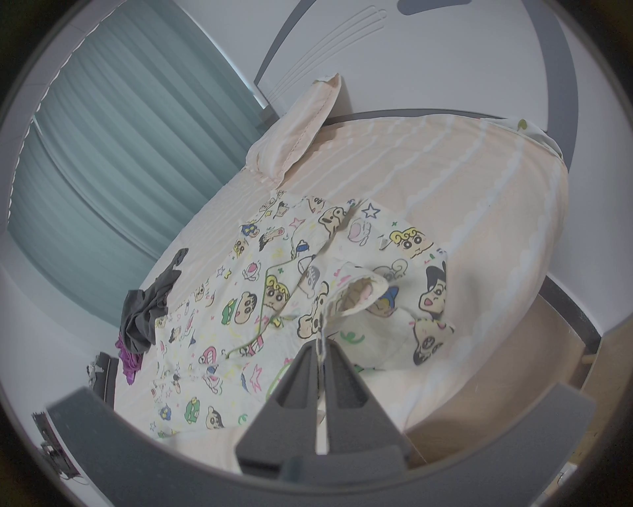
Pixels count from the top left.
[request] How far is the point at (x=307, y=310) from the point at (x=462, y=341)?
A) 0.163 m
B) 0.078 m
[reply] A
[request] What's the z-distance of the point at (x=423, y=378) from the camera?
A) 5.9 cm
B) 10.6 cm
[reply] B
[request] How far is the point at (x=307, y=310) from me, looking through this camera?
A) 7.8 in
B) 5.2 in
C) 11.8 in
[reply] A
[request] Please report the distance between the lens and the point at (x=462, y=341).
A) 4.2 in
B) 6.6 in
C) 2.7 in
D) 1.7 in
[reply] A
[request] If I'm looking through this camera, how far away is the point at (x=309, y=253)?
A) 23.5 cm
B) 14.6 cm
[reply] A
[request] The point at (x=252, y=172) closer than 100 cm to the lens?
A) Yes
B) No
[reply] A
